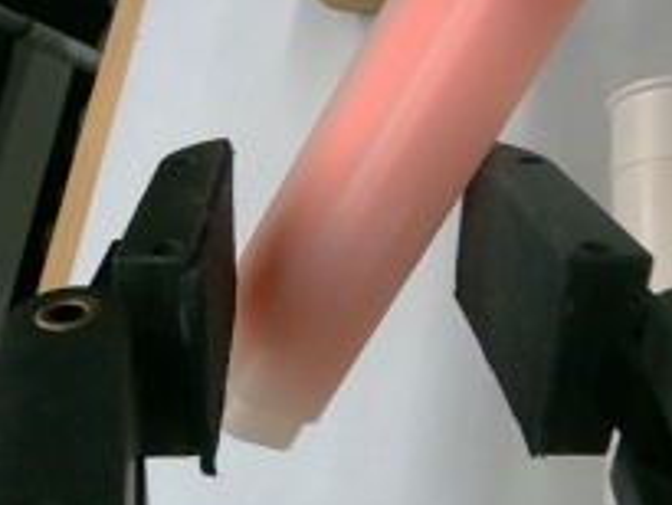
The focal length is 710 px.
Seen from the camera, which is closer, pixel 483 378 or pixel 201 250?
pixel 201 250

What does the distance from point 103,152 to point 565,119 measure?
0.346 metres

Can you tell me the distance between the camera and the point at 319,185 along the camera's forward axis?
0.110 m

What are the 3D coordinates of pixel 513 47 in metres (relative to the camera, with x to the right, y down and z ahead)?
(0.023, -0.026, 0.092)

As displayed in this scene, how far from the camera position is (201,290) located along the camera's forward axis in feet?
0.266

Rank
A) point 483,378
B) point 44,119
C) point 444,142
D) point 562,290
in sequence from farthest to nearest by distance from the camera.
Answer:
point 44,119, point 483,378, point 444,142, point 562,290

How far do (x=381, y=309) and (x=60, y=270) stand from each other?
401 millimetres

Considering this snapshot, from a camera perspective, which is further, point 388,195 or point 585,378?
point 388,195

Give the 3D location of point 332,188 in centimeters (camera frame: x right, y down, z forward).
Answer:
(-0.1, -1.0, 10.9)

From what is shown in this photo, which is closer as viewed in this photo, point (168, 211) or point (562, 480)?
point (168, 211)

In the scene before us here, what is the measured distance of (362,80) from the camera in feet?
0.328

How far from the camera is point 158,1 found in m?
0.422

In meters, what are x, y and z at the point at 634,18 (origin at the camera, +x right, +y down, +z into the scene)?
(0.078, -0.061, 0.188)

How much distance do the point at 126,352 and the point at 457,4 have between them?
5.7 cm

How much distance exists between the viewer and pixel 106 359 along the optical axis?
0.227 feet

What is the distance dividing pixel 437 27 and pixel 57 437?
6.4cm

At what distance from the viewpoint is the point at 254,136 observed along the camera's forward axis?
0.305 meters

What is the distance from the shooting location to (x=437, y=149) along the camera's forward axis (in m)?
0.104

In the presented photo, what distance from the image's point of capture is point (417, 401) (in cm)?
21.0

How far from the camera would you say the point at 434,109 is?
100 mm

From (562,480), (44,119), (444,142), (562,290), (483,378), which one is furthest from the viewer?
(44,119)

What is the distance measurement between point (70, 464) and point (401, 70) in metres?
0.063
